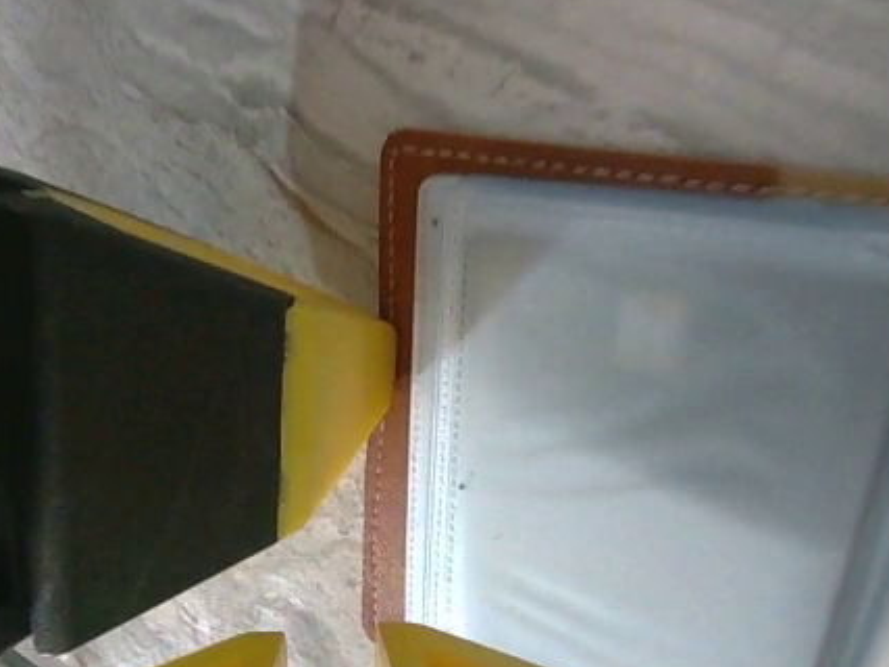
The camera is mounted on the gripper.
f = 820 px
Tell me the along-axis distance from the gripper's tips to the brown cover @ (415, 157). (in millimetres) 64
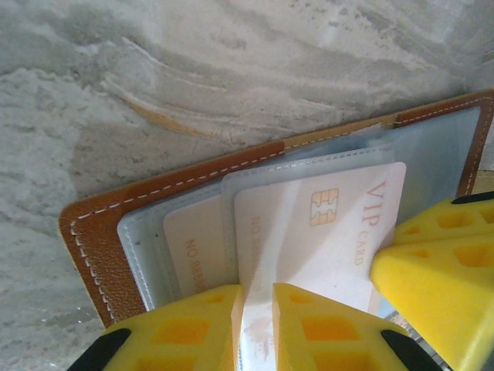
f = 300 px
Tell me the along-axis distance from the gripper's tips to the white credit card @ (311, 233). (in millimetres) 8
